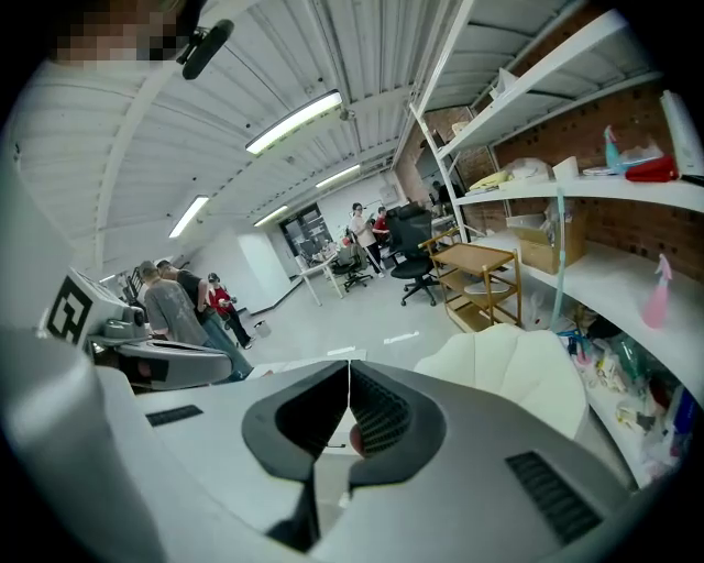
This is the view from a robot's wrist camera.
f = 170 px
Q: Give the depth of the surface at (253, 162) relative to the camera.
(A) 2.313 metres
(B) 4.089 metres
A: (A) 2.313 metres
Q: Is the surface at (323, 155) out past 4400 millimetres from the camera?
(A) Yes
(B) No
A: (B) No
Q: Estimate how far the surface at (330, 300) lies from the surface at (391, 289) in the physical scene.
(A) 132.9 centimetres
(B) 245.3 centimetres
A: (A) 132.9 centimetres
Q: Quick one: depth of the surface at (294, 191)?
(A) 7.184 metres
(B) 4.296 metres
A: (B) 4.296 metres
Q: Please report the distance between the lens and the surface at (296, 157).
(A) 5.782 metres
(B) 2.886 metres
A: (B) 2.886 metres
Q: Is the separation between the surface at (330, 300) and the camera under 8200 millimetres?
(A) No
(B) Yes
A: (B) Yes
